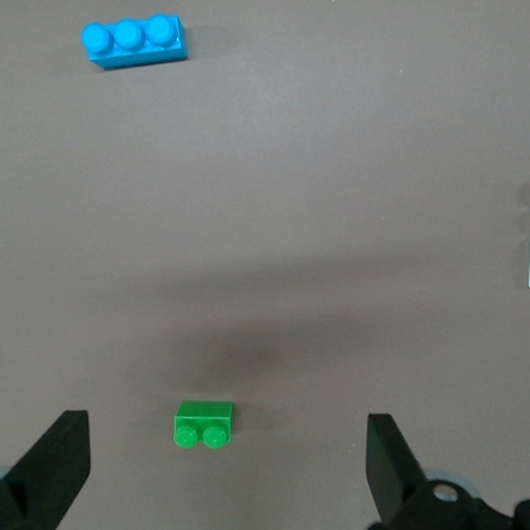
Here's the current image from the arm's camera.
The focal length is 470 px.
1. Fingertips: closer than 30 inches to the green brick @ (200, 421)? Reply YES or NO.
YES
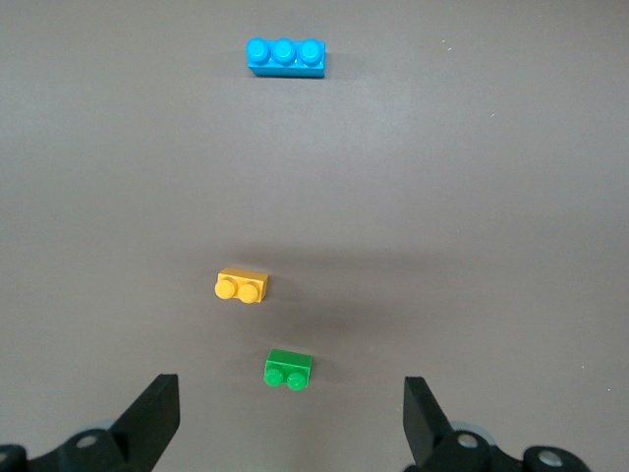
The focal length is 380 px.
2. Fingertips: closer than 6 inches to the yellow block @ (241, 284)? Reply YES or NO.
NO
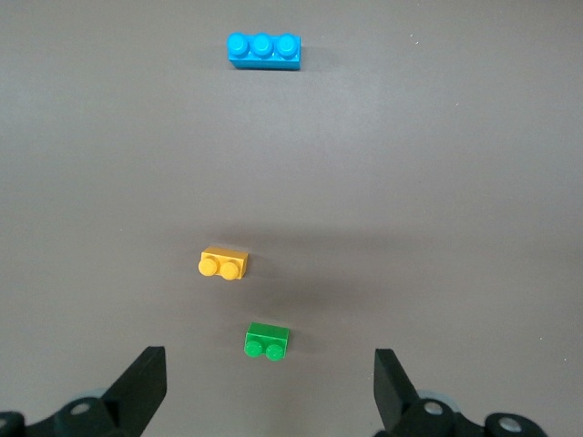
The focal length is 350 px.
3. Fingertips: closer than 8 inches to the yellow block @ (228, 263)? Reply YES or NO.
NO
